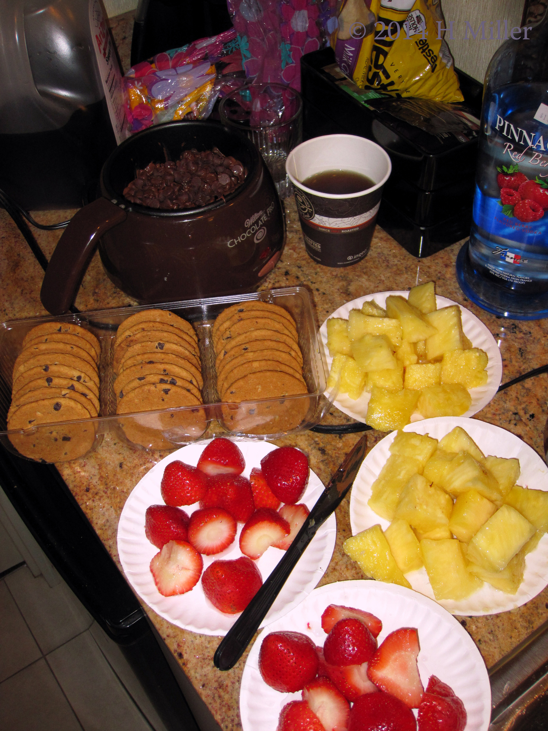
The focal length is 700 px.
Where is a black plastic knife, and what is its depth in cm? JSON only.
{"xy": [288, 561], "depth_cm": 47.7}
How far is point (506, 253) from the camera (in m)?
0.579
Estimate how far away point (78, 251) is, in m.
0.532
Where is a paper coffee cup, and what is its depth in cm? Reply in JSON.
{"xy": [334, 210], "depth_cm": 59.6}
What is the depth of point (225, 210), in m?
0.547
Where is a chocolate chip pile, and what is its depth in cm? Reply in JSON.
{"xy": [186, 181], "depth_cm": 58.6}
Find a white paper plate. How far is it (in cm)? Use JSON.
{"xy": [197, 599], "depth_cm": 47.6}
